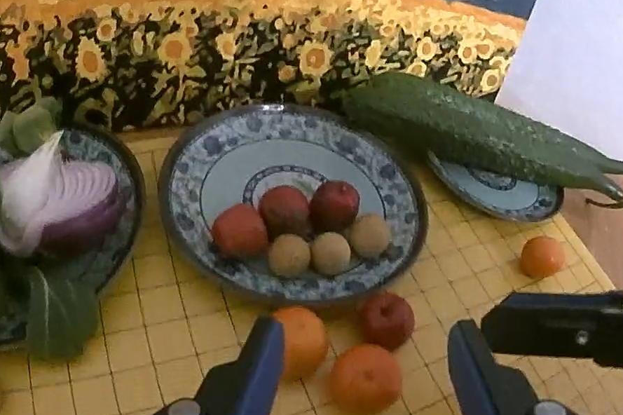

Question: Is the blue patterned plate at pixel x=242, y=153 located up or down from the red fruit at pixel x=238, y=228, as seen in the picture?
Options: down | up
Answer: up

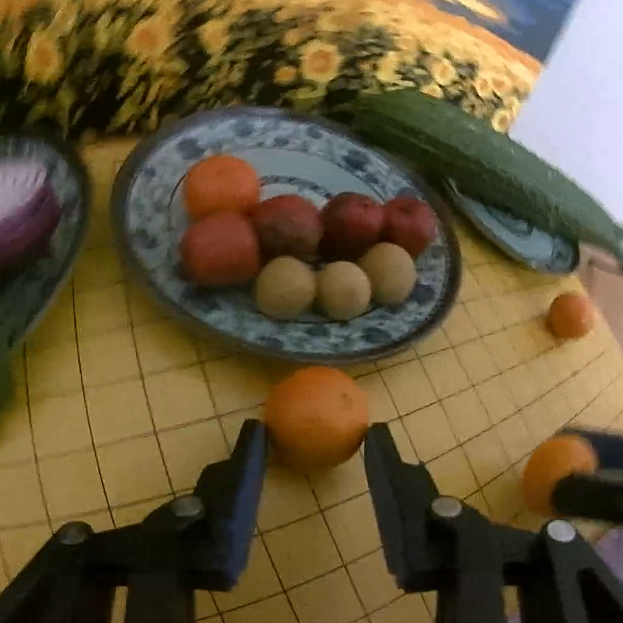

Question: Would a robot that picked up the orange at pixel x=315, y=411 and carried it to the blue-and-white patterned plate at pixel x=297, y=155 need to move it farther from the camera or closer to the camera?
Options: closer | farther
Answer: farther

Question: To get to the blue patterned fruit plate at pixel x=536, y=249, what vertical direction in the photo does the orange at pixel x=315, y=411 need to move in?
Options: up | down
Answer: up

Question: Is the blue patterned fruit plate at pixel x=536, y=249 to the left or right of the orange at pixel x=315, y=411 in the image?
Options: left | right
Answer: right

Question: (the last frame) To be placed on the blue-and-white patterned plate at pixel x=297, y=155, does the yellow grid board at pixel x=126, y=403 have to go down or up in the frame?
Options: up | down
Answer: up

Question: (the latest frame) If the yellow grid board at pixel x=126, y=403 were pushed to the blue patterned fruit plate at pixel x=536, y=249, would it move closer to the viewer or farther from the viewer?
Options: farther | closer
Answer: farther

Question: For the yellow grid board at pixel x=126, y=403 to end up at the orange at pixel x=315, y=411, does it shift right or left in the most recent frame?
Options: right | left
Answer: right

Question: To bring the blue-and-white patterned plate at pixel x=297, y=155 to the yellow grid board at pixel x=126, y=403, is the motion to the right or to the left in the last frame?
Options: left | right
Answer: left

